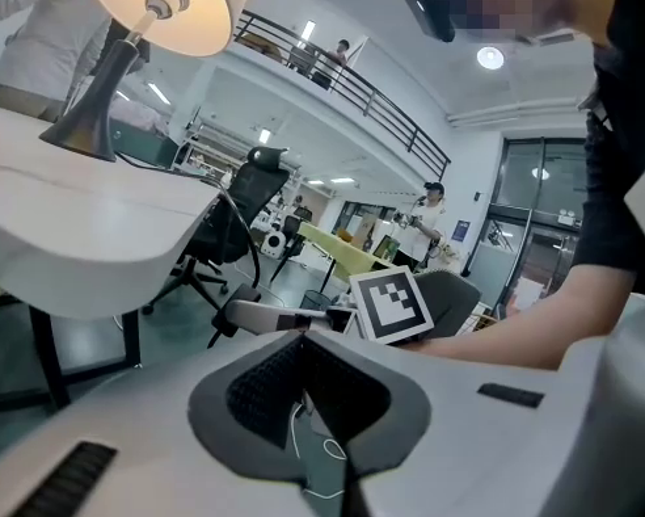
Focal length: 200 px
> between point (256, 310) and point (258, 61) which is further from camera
That would be point (258, 61).
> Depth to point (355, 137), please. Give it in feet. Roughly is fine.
10 feet, roughly.
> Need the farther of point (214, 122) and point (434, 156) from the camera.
Point (434, 156) is deeper.
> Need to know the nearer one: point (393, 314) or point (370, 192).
Point (393, 314) is closest.
